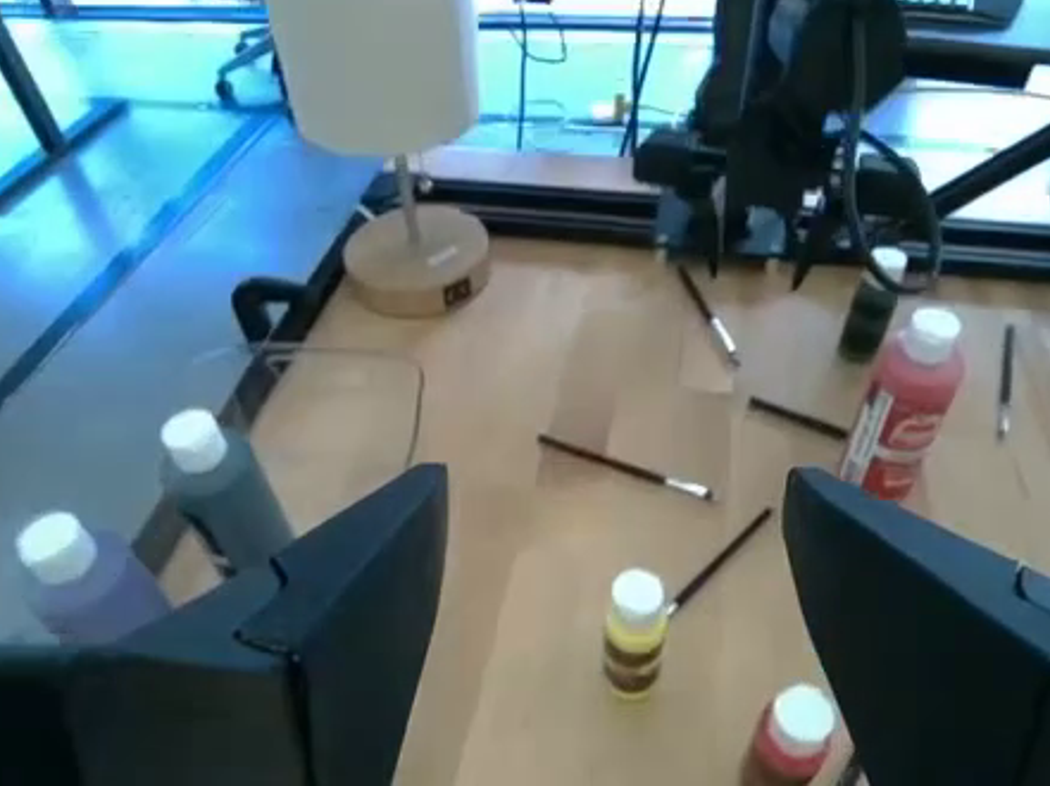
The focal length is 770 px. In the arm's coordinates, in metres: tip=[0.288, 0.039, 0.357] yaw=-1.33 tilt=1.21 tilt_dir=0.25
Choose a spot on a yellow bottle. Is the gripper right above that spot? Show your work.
Yellow bottle: at (639, 610)
Spot straight below the gripper: below the image
Offset right in the image ~ 0.033 m
Offset up in the image ~ 0.144 m
Image right, in the arm's axes = (cos(yaw), sin(yaw)) = (cos(-1.33), sin(-1.33)) = (0.238, -0.971)
Image up, in the arm's axes = (-sin(yaw), cos(yaw)) = (0.971, 0.238)
Move = offset right * image right + offset up * image up = 0.033 * (0.238, -0.971) + 0.144 * (0.971, 0.238) = (0.148, 0.002) m
Goal = tip + move = (0.288, 0.039) + (0.148, 0.002) = (0.436, 0.041) m
Length of the move = sqrt(0.148**2 + 0.002**2) = 0.148 m
Lined up (within 0.02 m)? 0.148 >= 0.02, so no
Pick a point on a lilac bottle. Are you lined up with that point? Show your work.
Lilac bottle: at (94, 591)
Spot straight below the gripper: below the image
Offset right in the image ~ -0.231 m
Offset up in the image ~ 0.136 m
Image right, in the arm's axes = (cos(yaw), sin(yaw)) = (cos(-1.33), sin(-1.33)) = (0.238, -0.971)
Image up, in the arm's axes = (-sin(yaw), cos(yaw)) = (0.971, 0.238)
Move = offset right * image right + offset up * image up = -0.231 * (0.238, -0.971) + 0.136 * (0.971, 0.238) = (0.077, 0.257) m
Goal = tip + move = (0.288, 0.039) + (0.077, 0.257) = (0.365, 0.296) m
Length of the move = sqrt(0.077**2 + 0.257**2) = 0.268 m
Lined up (within 0.02 m)? 0.268 >= 0.02, so no
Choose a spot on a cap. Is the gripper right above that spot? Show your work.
Cap: at (55, 546)
Spot straight below the gripper: below the image
Offset right in the image ~ -0.239 m
Offset up in the image ~ 0.141 m
Image right, in the arm's axes = (cos(yaw), sin(yaw)) = (cos(-1.33), sin(-1.33)) = (0.238, -0.971)
Image up, in the arm's axes = (-sin(yaw), cos(yaw)) = (0.971, 0.238)
Move = offset right * image right + offset up * image up = -0.239 * (0.238, -0.971) + 0.141 * (0.971, 0.238) = (0.080, 0.266) m
Goal = tip + move = (0.288, 0.039) + (0.080, 0.266) = (0.368, 0.305) m
Length of the move = sqrt(0.080**2 + 0.266**2) = 0.278 m
Lined up (within 0.02 m)? 0.278 >= 0.02, so no
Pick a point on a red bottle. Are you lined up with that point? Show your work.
Red bottle: at (920, 370)
Spot straight below the gripper: below the image
Offset right in the image ~ 0.206 m
Offset up in the image ~ 0.269 m
Image right, in the arm's axes = (cos(yaw), sin(yaw)) = (cos(-1.33), sin(-1.33)) = (0.238, -0.971)
Image up, in the arm's axes = (-sin(yaw), cos(yaw)) = (0.971, 0.238)
Move = offset right * image right + offset up * image up = 0.206 * (0.238, -0.971) + 0.269 * (0.971, 0.238) = (0.310, -0.136) m
Goal = tip + move = (0.288, 0.039) + (0.310, -0.136) = (0.598, -0.097) m
Length of the move = sqrt(0.310**2 + (-0.136)**2) = 0.339 m
Lined up (within 0.02 m)? 0.339 >= 0.02, so no
